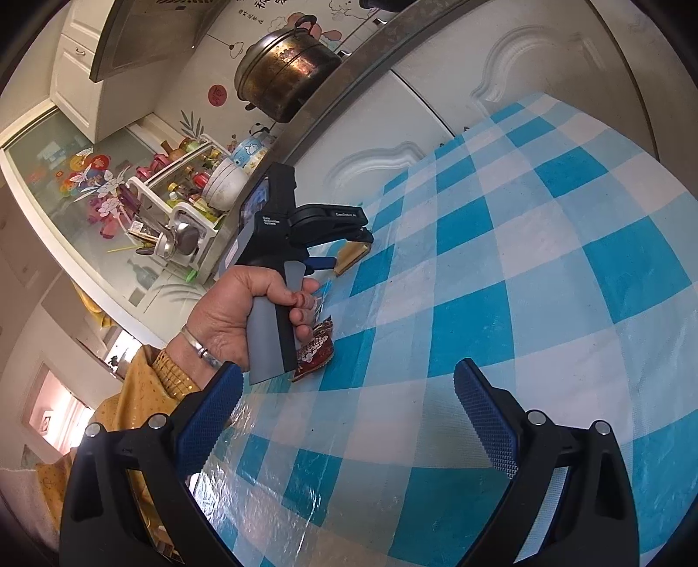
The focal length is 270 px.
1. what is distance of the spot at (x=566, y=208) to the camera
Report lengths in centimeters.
13.5 cm.
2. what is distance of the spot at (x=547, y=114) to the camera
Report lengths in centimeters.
20.2 cm.
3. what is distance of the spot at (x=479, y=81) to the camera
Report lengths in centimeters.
28.6 cm.
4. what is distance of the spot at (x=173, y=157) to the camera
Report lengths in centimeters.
71.5 cm.
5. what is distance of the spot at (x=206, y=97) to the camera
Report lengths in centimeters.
81.0 cm.
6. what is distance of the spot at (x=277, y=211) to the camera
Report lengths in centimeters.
22.3 cm.
